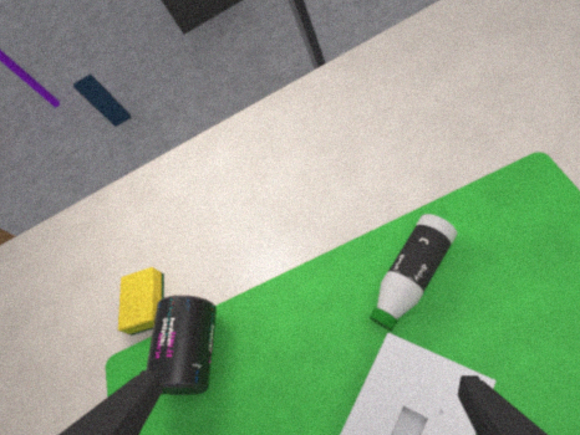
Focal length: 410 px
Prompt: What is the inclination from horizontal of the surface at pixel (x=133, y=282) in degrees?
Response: Approx. 0 deg

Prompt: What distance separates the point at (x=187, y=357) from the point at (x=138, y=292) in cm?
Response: Approx. 16cm

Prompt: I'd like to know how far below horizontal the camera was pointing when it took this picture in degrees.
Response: Approx. 52 deg

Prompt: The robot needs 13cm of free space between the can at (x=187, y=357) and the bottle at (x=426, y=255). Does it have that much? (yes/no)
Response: Yes

